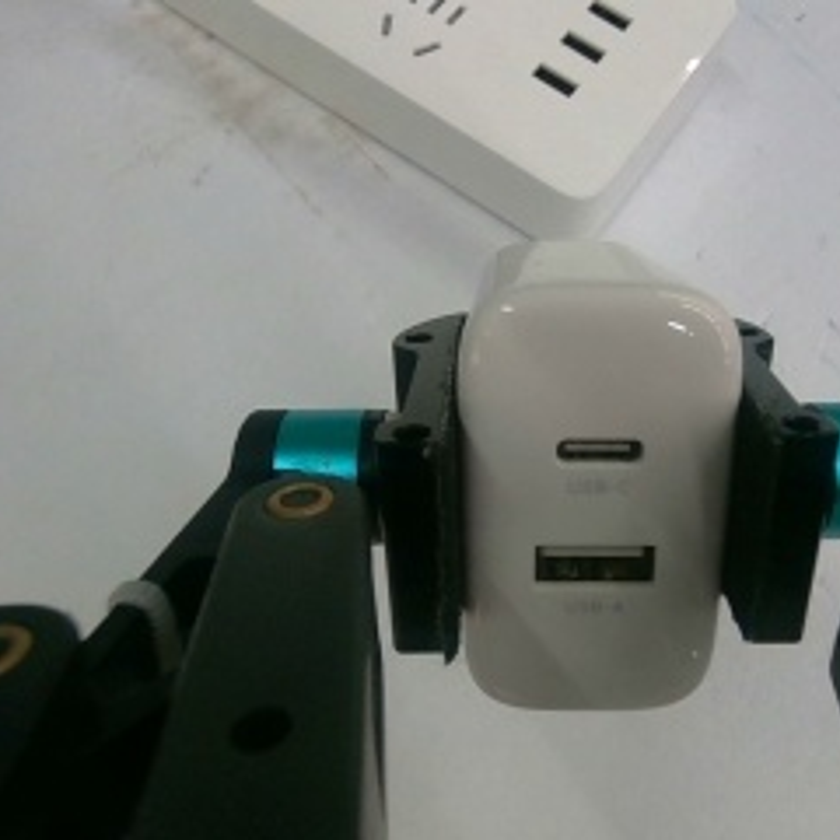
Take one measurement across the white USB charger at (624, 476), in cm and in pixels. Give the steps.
True span ≈ 3.3 cm
Endpoints: (467, 476), (729, 476)
Span in pixels = 729 − 467 = 262 px
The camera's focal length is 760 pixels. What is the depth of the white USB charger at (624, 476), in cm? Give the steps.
Distance from the camera = focal length × true span ÷ span in pixels = 760 × 3.3 ÷ 262 = 9.6 cm
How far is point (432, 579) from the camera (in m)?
0.087
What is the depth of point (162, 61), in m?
0.235
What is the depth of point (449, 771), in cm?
18.2
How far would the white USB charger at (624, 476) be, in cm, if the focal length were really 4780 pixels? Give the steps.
Distance from the camera = focal length × true span ÷ span in pixels = 4780 × 3.3 ÷ 262 = 60.2 cm
